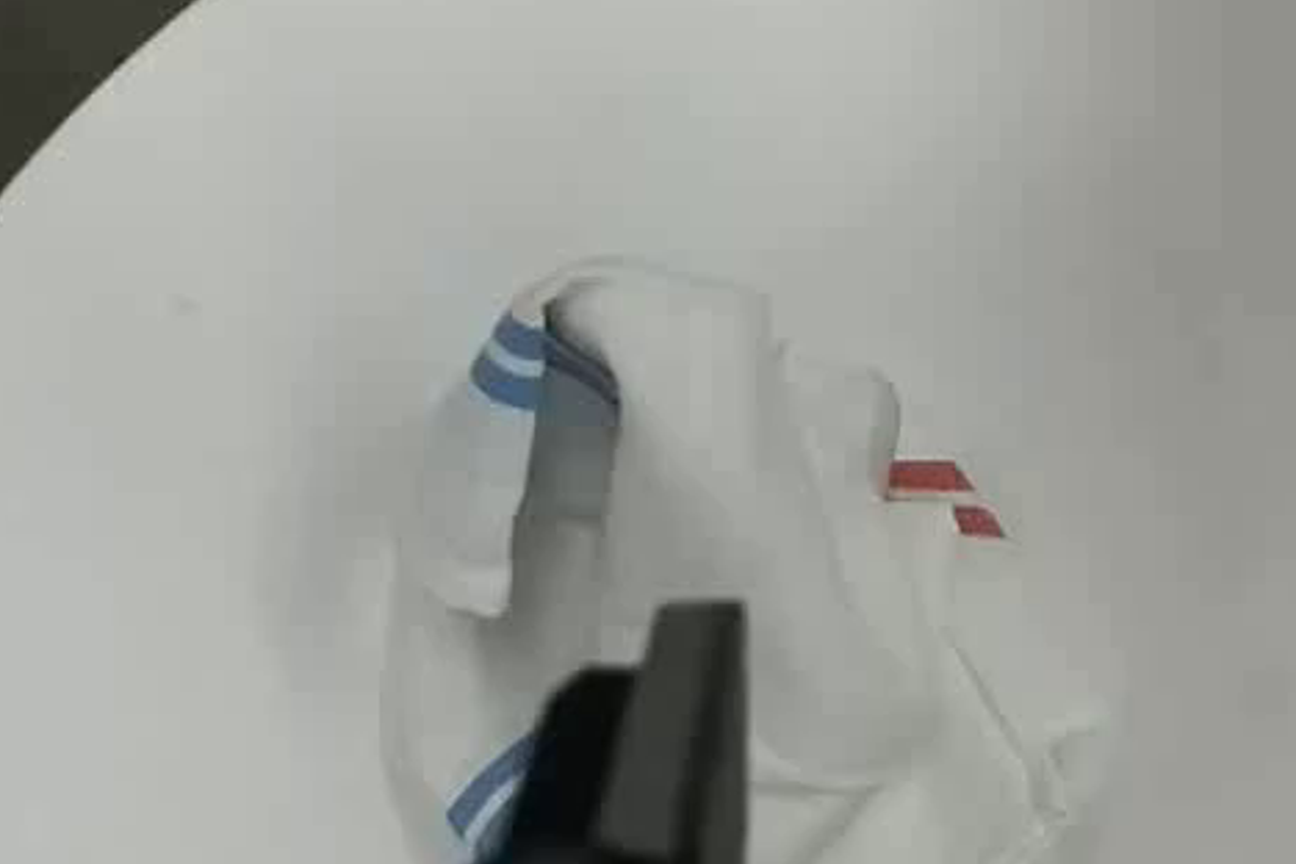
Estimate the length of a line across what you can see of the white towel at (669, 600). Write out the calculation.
Real span ≈ 23.6 cm
Opposite edges: (405, 518), (1101, 734)
Apparent span = sqrt((1101 - 405)^2 + (734 - 518)^2) = 729 px
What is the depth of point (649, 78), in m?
0.644
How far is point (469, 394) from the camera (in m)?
0.642
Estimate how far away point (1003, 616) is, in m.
0.672
